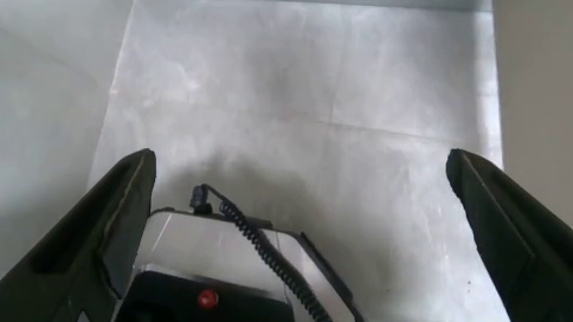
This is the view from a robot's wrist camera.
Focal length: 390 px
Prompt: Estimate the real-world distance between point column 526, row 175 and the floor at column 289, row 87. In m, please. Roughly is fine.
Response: 0.48 meters

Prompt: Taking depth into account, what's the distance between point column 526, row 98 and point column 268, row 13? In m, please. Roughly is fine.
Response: 0.56 meters

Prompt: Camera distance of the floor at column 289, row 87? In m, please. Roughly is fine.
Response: 0.84 meters

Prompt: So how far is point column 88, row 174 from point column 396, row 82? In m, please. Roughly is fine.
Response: 0.73 meters

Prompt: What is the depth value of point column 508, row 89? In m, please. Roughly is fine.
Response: 0.58 meters

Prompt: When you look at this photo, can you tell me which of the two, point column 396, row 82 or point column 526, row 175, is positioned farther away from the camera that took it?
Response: Point column 396, row 82

